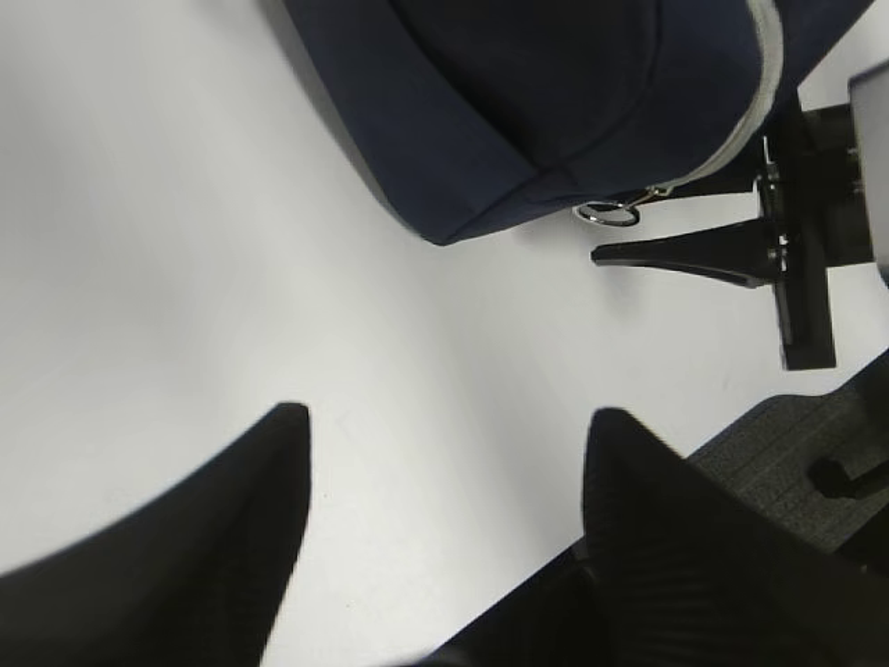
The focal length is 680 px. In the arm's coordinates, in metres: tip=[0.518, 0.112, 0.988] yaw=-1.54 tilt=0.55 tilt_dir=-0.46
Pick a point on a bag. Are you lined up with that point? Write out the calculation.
Bag: pixel (495, 114)
Going straight down, the gripper lands at: (329, 433)
Offset right in the image: about 0.040 m
Offset up in the image: about 0.114 m
Image right, in the arm's axes = (cos(yaw), sin(yaw)) = (cos(-1.54), sin(-1.54)) = (0.031, -1.000)
Image up, in the arm's axes = (-sin(yaw), cos(yaw)) = (1.000, 0.031)
Move = offset right * image right + offset up * image up = 0.040 * (0.031, -1.000) + 0.114 * (1.000, 0.031) = (0.115, -0.036) m
New position = tip + move = (0.518, 0.112) + (0.115, -0.036) = (0.633, 0.076) m
Distance to move = sqrt(0.115^2 + (-0.036)^2) = 0.121 m
Lined up (within 0.02 m)? 0.121 >= 0.02, so no
